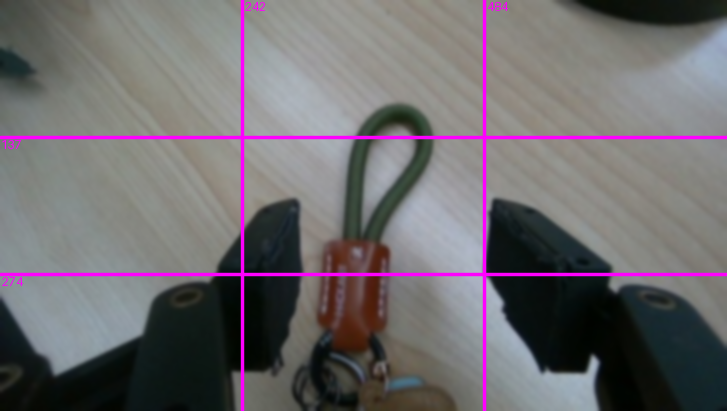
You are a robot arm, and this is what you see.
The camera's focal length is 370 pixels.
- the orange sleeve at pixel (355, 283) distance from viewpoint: 5.4 inches
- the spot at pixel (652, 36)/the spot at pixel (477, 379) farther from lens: The spot at pixel (652, 36)
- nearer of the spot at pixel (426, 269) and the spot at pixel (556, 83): The spot at pixel (426, 269)
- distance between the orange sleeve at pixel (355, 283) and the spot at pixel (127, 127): 5.0 inches
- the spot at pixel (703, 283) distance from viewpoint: 5.8 inches
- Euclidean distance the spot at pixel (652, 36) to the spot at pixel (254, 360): 8.9 inches
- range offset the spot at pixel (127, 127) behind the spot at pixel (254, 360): 3.8 inches
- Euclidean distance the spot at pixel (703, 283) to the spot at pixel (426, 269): 4.3 inches
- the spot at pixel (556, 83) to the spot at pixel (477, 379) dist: 5.4 inches
